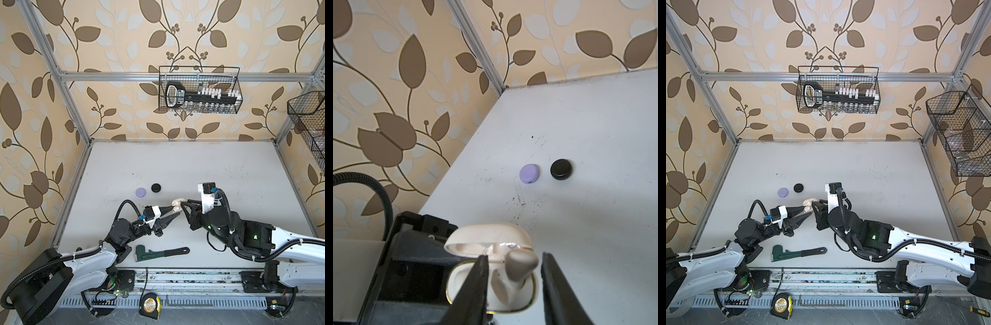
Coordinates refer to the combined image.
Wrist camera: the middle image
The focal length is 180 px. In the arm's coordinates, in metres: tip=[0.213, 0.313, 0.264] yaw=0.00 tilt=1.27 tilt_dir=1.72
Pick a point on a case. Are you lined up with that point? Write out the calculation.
Case: pixel (530, 293)
Spot straight below the gripper: (519, 269)
Gap right in the picture ≈ 0.000 m
Gap up in the picture ≈ -0.009 m
Picture right, in the arm's axes = (cos(yaw), sin(yaw)) = (cos(0.00), sin(0.00)) = (1.000, 0.000)
Picture up, in the arm's axes = (-sin(yaw), cos(yaw)) = (0.000, 1.000)
Move = gap right × picture right + gap up × picture up = 0.000 × (1.000, 0.000) + (-0.009) × (0.000, 1.000) = (0.000, -0.009) m
Goal = tip + move = (0.213, 0.313) + (0.000, -0.009) = (0.213, 0.304) m
Length of the move = √(0.000² + (-0.009)²) = 0.009 m
Lined up (within 0.02 m)? 0.009 < 0.02, so yes
